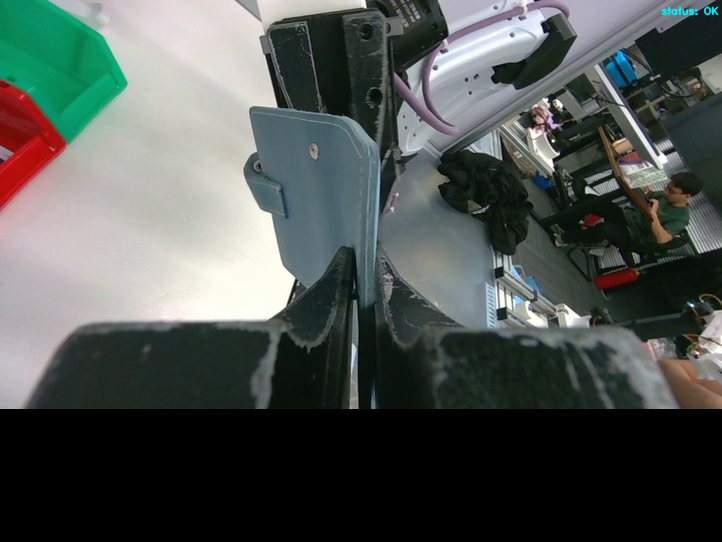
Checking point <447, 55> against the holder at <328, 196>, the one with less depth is the holder at <328, 196>.
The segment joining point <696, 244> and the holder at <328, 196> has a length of 433.9cm.
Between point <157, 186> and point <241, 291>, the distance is 17.4cm.
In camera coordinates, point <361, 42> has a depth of 18.7cm.
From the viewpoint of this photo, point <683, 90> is 323.1cm away.
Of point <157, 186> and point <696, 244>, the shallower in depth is point <157, 186>.
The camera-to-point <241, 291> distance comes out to 48.6cm.
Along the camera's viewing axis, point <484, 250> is 94.3cm out.
